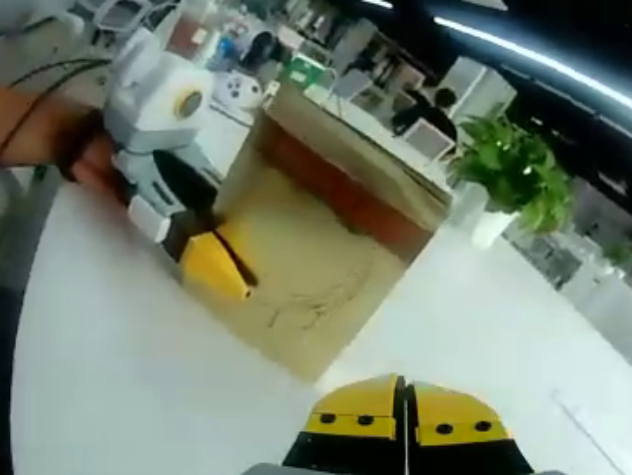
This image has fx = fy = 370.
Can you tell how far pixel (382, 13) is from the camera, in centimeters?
500.2 cm.
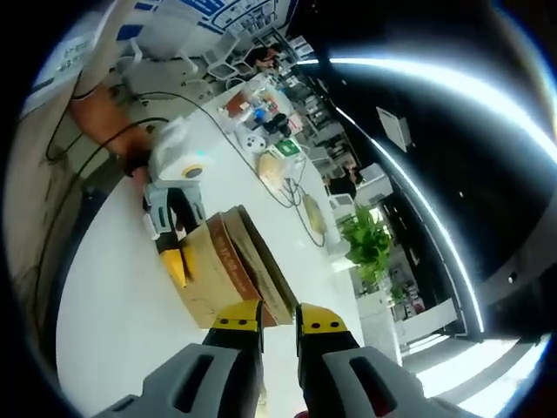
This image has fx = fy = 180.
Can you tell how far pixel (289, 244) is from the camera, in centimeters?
60.0 cm.
